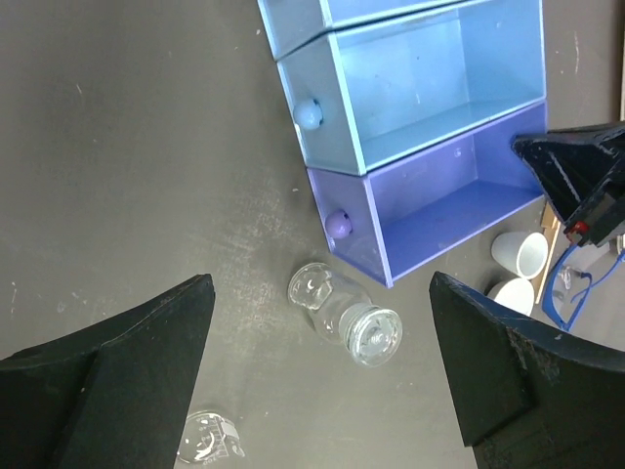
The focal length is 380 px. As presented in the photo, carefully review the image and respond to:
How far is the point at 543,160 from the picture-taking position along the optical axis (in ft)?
0.93

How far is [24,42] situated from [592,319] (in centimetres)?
66.0

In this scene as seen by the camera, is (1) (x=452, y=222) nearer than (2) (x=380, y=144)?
No

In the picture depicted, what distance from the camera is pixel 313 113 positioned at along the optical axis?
0.740 ft

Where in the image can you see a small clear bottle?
(344, 315)

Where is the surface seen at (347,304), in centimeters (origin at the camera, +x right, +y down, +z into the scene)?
(1.9, 4.5, 24.6)

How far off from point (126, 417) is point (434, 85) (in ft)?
1.03

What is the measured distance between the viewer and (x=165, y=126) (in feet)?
0.77

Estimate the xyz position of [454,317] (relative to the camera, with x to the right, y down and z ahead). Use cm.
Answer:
(4.4, 2.6, 12.1)

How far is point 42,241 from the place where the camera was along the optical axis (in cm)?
21.7

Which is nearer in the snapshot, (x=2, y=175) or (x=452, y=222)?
(x=2, y=175)

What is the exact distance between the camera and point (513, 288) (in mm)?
392

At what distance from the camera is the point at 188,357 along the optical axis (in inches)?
4.85

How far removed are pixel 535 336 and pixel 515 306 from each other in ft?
1.19

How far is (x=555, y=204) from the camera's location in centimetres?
27.7

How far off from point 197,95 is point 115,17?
2.26 inches

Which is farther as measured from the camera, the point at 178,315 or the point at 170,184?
the point at 170,184

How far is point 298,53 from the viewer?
0.22m
